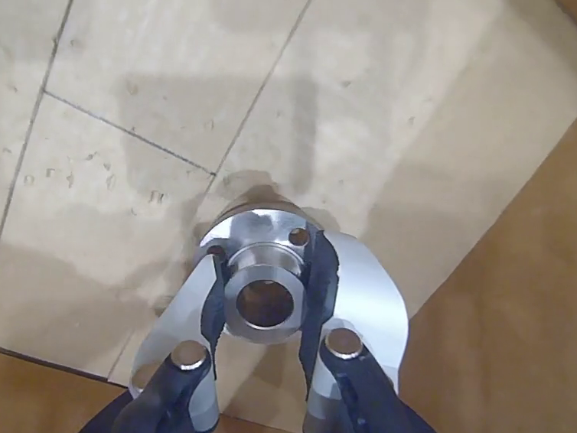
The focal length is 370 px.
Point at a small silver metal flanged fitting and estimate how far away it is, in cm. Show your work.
Pixel: (263, 300)
Opposite edges: (240, 337), (264, 203)
Apparent size = √((264 − 240)² + (337 − 203)²) = 136 px
Actual size ≈ 4.8 cm
Distance = focal length × actual size ÷ apparent size = 370 × 4.8 ÷ 136 = 13.1 cm
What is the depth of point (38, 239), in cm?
13.6
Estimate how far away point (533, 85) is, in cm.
13.2
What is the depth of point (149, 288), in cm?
15.4
